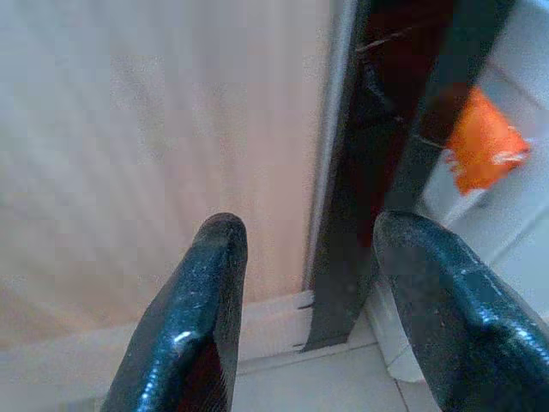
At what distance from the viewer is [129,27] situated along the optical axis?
0.182 meters

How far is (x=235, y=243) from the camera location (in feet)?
0.269

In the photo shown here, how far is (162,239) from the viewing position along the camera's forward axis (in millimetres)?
332

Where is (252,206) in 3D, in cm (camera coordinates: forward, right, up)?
(32.3, -2.1, -0.2)

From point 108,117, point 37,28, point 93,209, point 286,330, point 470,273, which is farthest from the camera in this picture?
point 286,330

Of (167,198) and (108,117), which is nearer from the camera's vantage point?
(108,117)

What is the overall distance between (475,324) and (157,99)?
214 mm

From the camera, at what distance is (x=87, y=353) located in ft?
1.620

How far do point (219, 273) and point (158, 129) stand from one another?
0.196 m

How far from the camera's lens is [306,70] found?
225 mm

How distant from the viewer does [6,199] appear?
0.851 feet

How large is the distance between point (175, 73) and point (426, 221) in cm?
18.0

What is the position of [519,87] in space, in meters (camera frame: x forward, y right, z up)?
(0.256, 0.183, 0.088)

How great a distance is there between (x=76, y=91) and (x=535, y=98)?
312mm

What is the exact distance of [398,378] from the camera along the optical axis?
64.0cm

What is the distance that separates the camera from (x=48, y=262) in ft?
1.070

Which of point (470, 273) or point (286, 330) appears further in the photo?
point (286, 330)

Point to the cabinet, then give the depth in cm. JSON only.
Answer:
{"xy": [154, 146], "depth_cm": 24.7}
